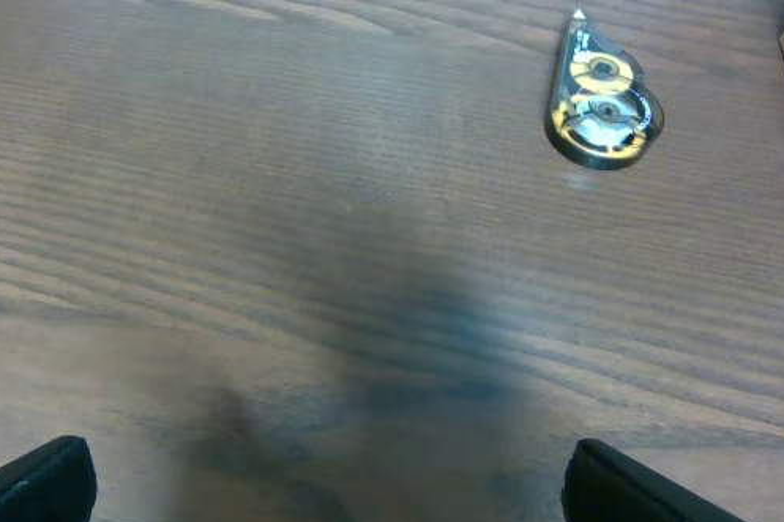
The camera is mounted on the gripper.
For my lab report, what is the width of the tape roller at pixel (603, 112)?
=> 5.5 centimetres
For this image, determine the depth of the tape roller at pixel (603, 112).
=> Somewhere near 22.5 centimetres.
